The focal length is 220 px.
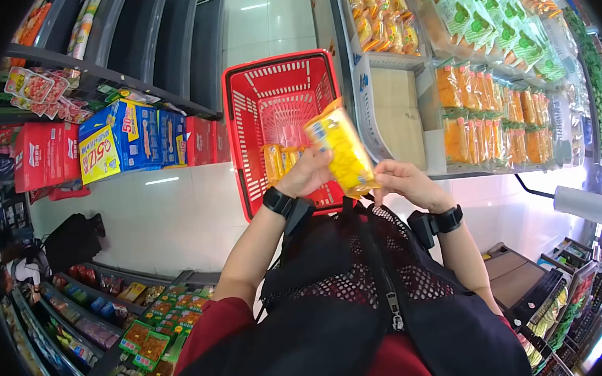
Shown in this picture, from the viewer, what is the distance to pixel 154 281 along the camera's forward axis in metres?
1.407

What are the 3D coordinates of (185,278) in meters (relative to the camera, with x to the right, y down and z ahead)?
(-0.901, 0.693, 1.420)

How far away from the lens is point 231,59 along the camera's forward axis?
1381 mm

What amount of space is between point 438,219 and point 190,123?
1.023 m

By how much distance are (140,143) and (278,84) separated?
52.2 centimetres

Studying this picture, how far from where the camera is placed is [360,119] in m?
0.571

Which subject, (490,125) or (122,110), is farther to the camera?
(122,110)

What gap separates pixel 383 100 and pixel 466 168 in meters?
0.289

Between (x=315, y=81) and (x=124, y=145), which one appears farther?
(x=315, y=81)

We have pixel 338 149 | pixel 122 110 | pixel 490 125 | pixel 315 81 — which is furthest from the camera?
pixel 315 81

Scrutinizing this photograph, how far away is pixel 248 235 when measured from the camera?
36.7cm

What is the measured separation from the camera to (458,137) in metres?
0.417

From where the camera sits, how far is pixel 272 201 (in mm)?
373

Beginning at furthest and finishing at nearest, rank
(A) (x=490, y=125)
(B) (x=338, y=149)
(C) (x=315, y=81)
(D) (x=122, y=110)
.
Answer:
(C) (x=315, y=81), (D) (x=122, y=110), (A) (x=490, y=125), (B) (x=338, y=149)

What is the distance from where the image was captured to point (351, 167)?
1.066 ft

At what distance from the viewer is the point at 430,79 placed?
44.6 cm

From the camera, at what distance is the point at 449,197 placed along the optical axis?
0.290 m

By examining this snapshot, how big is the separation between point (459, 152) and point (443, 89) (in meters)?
0.162

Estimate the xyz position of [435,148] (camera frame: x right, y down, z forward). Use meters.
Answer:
(0.355, -0.107, 0.494)

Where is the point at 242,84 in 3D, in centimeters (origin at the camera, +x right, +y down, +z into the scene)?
(-20.6, -35.7, 67.9)

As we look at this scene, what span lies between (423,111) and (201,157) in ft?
3.177

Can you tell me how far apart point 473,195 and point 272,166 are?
1715 millimetres

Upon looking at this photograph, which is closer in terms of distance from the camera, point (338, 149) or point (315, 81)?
point (338, 149)
